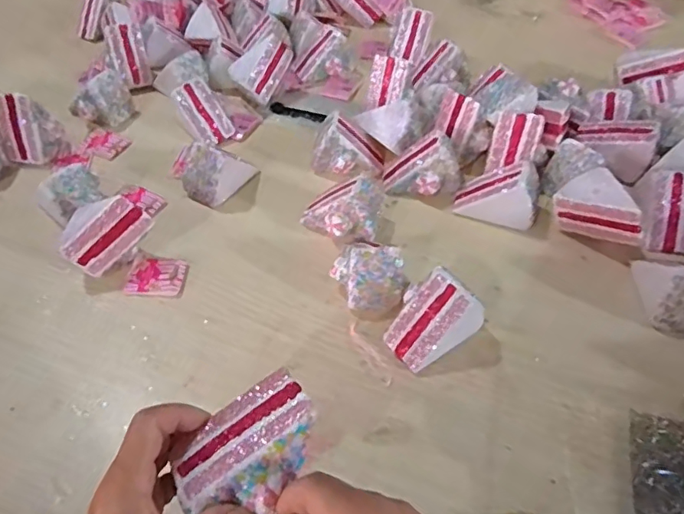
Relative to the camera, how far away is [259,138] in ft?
2.415

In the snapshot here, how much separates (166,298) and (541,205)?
0.460 metres

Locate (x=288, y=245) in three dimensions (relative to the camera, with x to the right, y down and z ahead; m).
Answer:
(-0.063, -0.013, 0.605)

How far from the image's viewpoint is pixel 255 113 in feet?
2.569

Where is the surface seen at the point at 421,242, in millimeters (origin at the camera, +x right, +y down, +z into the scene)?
(91, -16, 610)

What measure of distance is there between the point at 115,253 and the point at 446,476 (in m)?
0.391

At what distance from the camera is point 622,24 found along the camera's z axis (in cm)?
101.9

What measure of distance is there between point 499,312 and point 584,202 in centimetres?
15.9

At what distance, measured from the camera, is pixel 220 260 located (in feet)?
1.916

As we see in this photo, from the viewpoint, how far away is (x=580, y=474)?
0.444 meters

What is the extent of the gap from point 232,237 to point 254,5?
47.8cm

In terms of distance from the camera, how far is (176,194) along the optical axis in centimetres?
65.3

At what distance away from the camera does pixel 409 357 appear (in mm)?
499

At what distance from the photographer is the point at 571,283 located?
1.891 ft

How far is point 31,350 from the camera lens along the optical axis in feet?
1.674

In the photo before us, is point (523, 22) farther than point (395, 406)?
Yes

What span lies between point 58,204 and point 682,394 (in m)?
0.663

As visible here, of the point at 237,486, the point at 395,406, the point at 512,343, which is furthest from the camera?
the point at 512,343

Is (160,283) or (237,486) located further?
(160,283)

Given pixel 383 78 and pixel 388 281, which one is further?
pixel 383 78

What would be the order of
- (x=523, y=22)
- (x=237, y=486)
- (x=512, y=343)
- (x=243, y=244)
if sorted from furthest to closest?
(x=523, y=22) > (x=243, y=244) > (x=512, y=343) > (x=237, y=486)

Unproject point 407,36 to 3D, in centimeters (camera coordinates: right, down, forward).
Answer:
(10.7, -37.0, 88.2)

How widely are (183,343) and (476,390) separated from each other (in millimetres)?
285
